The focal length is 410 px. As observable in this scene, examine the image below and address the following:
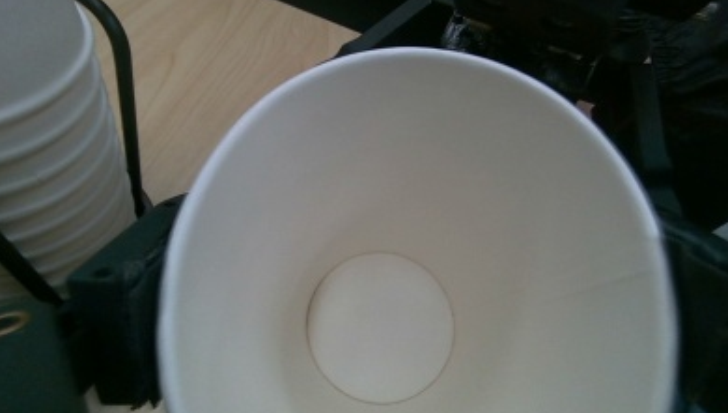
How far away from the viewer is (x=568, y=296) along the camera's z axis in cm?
8.9

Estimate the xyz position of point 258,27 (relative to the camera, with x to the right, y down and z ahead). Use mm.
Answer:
(-105, -178, 397)

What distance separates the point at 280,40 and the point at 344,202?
335mm

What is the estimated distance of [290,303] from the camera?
4.52 inches

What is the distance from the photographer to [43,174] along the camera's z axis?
135 millimetres

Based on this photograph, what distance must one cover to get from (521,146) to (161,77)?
1.035 ft

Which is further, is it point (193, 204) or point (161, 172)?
point (161, 172)

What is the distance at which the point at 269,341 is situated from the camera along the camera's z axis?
9.7cm

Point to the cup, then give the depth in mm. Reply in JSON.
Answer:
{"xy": [383, 322], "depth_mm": 136}

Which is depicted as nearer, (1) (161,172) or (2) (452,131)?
(2) (452,131)

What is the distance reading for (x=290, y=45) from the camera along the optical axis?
0.393 m

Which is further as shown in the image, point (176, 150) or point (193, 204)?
point (176, 150)

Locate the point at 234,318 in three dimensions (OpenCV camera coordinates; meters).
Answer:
(-0.027, 0.024, 0.085)

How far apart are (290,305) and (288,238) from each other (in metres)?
0.025

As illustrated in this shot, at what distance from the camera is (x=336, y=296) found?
5.41 inches

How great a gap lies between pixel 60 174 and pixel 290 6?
0.365m

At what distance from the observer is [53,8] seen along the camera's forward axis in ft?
0.382

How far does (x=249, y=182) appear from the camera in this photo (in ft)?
0.266
